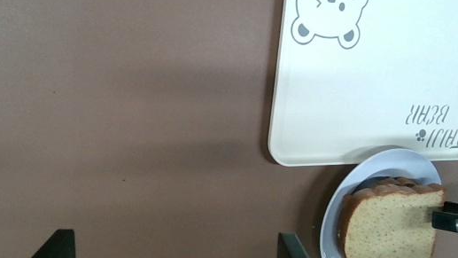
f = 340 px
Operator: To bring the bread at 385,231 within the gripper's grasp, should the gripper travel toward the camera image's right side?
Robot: Yes.
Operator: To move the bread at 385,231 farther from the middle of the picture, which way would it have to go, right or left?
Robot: Right.
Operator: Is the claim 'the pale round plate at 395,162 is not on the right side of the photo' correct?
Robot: No.
